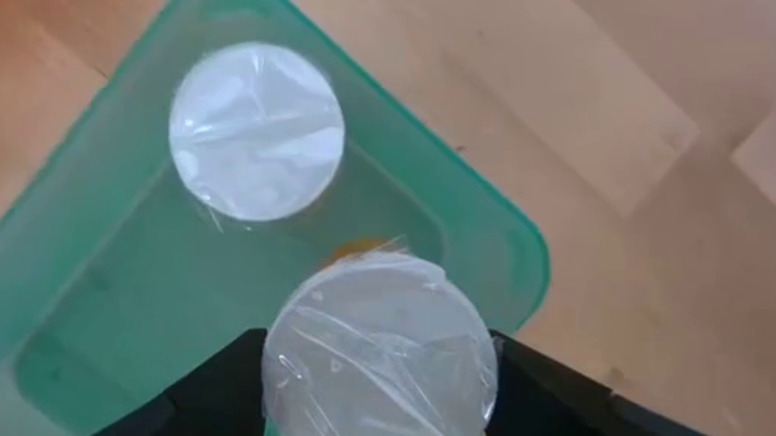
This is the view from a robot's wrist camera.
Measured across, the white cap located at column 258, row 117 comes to 4 centimeters.
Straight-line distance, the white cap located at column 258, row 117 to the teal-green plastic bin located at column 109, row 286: 11 centimeters.
